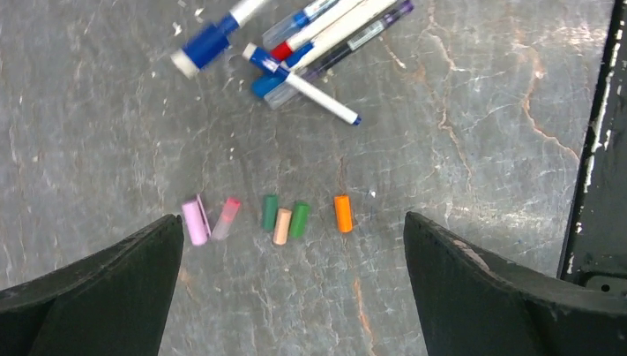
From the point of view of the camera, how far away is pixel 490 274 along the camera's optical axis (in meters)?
0.090

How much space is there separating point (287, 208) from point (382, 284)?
0.359 feet

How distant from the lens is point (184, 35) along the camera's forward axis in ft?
1.097

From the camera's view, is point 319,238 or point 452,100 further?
point 319,238

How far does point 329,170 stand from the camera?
33.7 centimetres

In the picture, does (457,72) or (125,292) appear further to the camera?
(457,72)

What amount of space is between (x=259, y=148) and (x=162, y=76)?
11.2cm

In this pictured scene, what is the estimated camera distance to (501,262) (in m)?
0.099

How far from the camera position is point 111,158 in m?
0.359

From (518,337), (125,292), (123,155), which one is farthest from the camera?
(123,155)

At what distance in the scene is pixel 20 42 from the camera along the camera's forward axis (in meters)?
0.353

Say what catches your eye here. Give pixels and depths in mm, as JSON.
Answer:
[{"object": "loose caps", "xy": [281, 226], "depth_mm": 339}]

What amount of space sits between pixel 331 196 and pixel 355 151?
0.149 ft

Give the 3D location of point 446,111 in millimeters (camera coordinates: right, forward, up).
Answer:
(110, 319, 55)

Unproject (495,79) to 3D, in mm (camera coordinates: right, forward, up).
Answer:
(146, 312, 80)

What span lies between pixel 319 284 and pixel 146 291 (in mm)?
257

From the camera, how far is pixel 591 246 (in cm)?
32.1

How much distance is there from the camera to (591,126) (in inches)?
12.16
